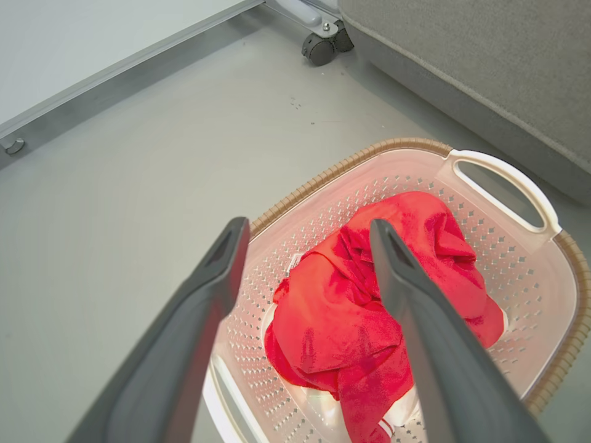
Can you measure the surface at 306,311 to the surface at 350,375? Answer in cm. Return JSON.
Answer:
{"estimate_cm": 7.6}
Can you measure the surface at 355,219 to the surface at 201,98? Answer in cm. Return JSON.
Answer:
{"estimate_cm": 43.2}
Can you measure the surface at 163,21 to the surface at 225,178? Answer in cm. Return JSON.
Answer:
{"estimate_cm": 33.0}
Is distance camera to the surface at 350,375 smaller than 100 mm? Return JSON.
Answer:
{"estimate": false}
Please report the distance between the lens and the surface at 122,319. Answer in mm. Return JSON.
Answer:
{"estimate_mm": 402}
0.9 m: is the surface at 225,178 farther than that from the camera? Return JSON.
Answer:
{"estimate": false}
